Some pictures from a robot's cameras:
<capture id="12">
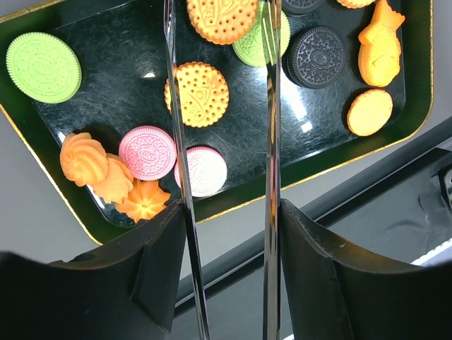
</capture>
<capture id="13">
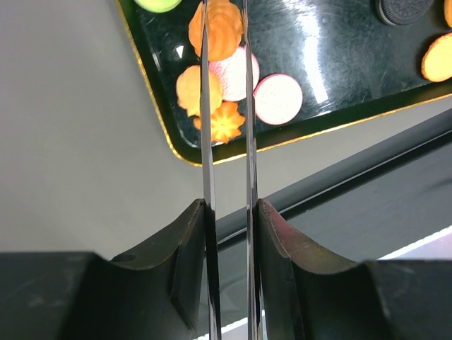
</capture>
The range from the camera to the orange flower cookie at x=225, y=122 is 24.5 centimeters.
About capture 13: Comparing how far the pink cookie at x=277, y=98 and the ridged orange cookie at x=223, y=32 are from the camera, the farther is the pink cookie.
